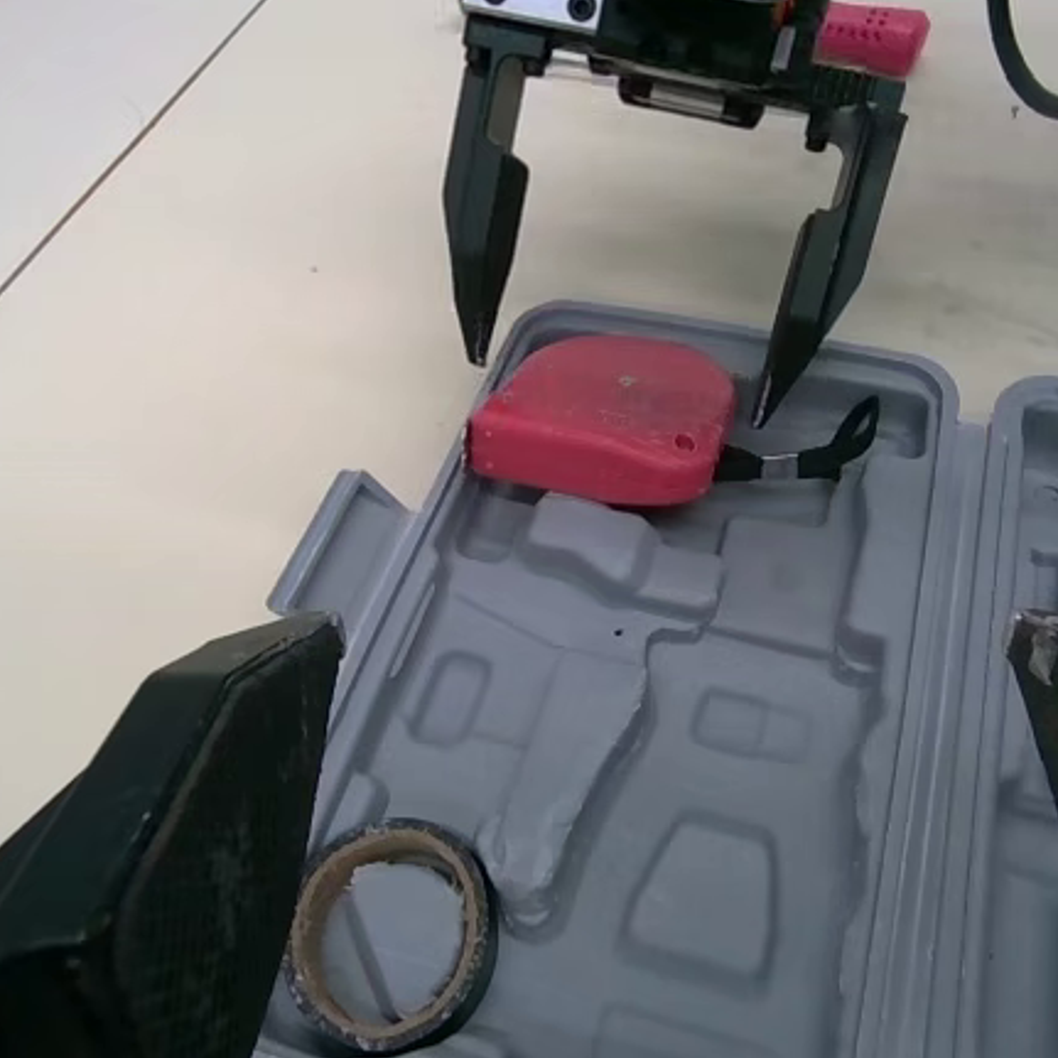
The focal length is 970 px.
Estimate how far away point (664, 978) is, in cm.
18.6
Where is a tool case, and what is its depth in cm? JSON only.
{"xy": [720, 730], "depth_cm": 21.4}
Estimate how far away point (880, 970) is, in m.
0.170
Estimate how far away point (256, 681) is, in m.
0.078
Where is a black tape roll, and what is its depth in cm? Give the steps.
Pixel: (403, 840)
Opposite edges: (391, 821), (391, 1054)
Apparent size = 1054 − 821 = 233 px
True size ≈ 4.2 cm
Depth = focal length × true size / apparent size = 970 × 4.2 / 233 = 17.5 cm
